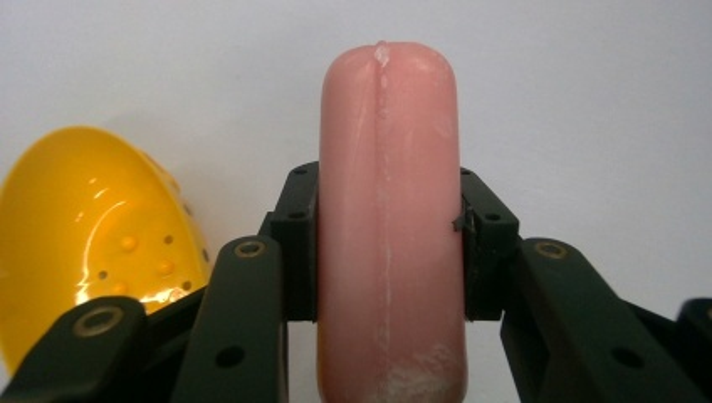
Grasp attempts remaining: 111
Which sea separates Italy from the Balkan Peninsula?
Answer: The Adriatic Sea separates Italy from the Balkan Peninsula.
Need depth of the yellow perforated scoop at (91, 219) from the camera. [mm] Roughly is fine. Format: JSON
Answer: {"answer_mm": 165}
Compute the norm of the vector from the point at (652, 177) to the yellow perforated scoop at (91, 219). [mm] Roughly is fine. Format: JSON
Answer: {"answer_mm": 306}
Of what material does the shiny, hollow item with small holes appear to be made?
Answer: Smooth, glossy plastic
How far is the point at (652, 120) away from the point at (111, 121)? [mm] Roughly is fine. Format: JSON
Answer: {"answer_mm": 328}
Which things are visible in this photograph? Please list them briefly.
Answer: Rounded elongated object, dark gripper, perforated scoop-like item, pale surface
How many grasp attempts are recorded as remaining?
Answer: There are 111 grasp attempts remaining.
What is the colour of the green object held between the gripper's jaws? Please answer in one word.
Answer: Pink
